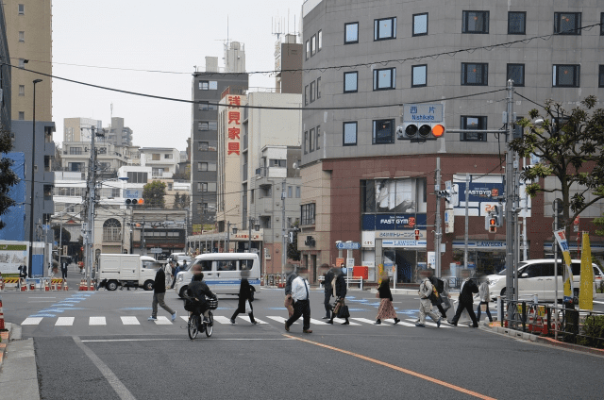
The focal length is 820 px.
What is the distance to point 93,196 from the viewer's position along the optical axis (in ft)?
185

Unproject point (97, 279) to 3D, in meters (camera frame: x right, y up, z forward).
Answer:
(-13.14, -5.13, 52.81)

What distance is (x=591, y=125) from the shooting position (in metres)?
25.6

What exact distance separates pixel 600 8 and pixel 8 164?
46.6 m

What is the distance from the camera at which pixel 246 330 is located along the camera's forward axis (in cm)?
2311

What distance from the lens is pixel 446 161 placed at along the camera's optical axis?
57406mm

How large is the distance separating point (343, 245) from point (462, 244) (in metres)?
8.35

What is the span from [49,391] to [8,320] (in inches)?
639

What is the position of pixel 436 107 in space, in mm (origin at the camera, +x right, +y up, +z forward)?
(3586, 2479, 21891)

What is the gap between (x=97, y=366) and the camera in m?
14.2

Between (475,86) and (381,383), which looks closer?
(381,383)

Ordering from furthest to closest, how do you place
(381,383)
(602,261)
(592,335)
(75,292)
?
(602,261)
(75,292)
(592,335)
(381,383)

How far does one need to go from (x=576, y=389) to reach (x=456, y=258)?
45.7 m

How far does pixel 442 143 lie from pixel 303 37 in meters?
17.9

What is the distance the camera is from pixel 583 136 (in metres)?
26.1

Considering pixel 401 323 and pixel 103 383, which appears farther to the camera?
pixel 401 323

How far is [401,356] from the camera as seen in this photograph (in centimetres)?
1605

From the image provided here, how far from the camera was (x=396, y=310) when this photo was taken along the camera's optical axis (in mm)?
34062

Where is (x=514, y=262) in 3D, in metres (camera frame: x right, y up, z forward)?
(6.97, -2.06, 26.91)

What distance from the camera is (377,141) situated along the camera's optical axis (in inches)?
2363

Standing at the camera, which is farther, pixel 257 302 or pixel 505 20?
pixel 505 20

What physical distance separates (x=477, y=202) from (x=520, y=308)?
3376cm

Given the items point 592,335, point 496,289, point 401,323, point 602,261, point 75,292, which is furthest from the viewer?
point 602,261
